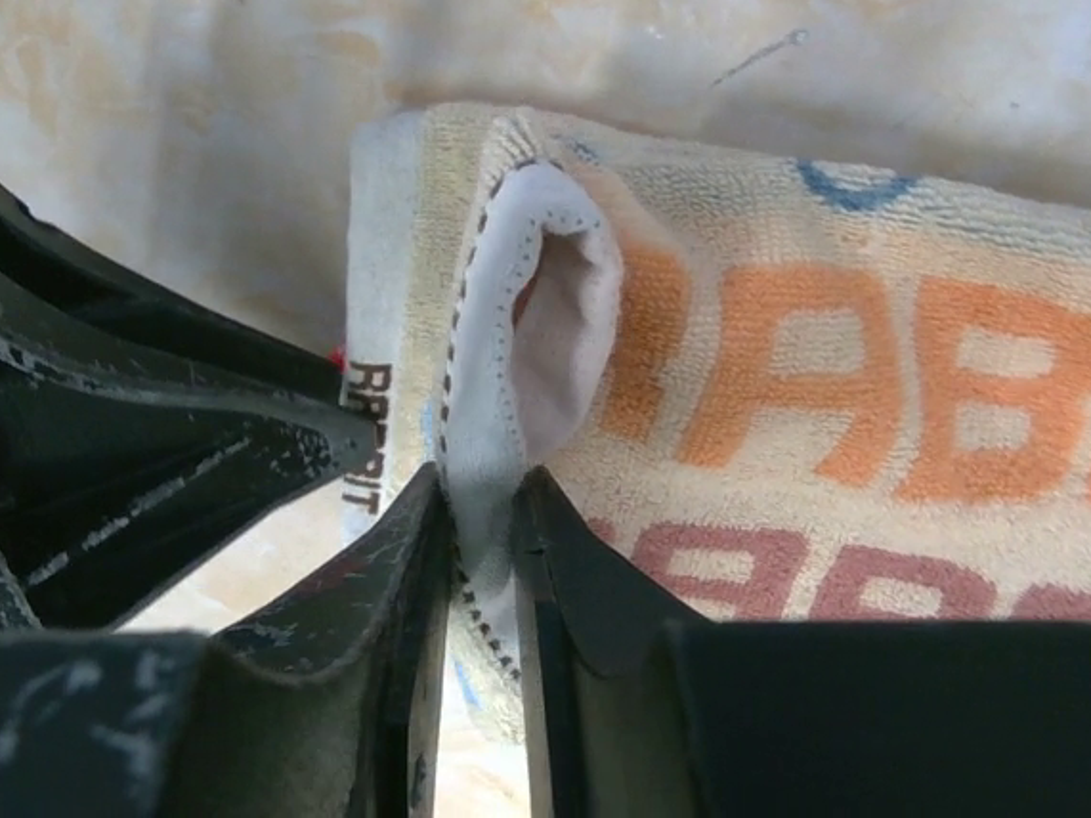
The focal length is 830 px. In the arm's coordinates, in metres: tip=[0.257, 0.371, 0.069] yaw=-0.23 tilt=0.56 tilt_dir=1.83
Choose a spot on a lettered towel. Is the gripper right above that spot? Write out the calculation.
Lettered towel: pixel (893, 396)
Spot straight below the gripper: (487, 478)
Gap right in the image ≈ 0.070 m
Gap up in the image ≈ 0.013 m
Image right, in the arm's axes = (cos(yaw), sin(yaw)) = (cos(-0.23), sin(-0.23)) = (0.974, -0.228)
Image up, in the arm's axes = (-sin(yaw), cos(yaw)) = (0.228, 0.974)
Move = gap right · image right + gap up · image up = 0.070 · (0.974, -0.228) + 0.013 · (0.228, 0.974) = (0.071, -0.003) m
Target = tip + move = (0.257, 0.371) + (0.071, -0.003) = (0.328, 0.368) m
Distance to move = √(0.071² + (-0.003)²) = 0.071 m
Lined up (within 0.02 m)? 0.071 ≥ 0.02, so no
